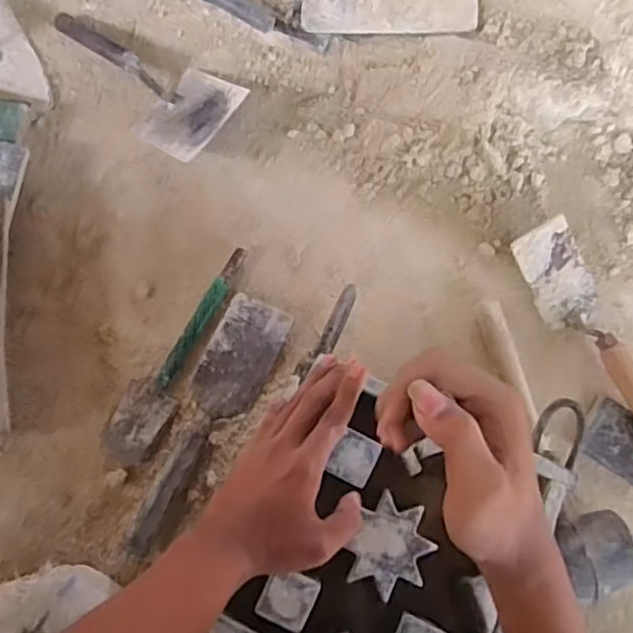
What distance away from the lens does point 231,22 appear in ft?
2.667

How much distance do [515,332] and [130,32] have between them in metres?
0.590

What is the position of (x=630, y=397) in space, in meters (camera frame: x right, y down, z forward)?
(0.314, 0.080, 0.661)

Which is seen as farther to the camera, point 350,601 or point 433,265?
point 433,265

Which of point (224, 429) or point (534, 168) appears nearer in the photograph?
point (224, 429)

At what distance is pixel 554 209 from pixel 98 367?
53.6cm

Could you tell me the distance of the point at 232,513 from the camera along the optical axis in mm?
482

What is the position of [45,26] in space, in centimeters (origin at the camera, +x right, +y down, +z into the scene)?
(-33.6, -36.0, 81.3)

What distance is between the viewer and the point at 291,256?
0.733 m

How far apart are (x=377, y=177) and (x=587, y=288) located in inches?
10.28

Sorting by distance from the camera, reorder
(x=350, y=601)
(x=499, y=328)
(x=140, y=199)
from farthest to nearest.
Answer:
(x=140, y=199) → (x=499, y=328) → (x=350, y=601)

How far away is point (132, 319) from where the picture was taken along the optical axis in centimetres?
70.9

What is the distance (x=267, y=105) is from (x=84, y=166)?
0.741ft

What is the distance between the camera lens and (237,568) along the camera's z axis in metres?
0.454

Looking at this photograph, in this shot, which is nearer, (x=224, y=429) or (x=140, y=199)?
(x=224, y=429)

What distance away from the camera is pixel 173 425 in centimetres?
67.6

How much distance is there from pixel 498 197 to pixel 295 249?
0.241m

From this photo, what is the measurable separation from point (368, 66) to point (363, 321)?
31.1 cm

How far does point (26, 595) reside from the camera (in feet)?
2.027

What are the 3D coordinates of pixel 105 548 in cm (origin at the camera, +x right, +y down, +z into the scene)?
(-20.2, 22.2, 65.1)

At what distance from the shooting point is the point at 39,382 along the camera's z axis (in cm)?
68.9

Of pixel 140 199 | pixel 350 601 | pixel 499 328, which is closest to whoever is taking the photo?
pixel 350 601

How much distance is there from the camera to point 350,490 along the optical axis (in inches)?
20.41
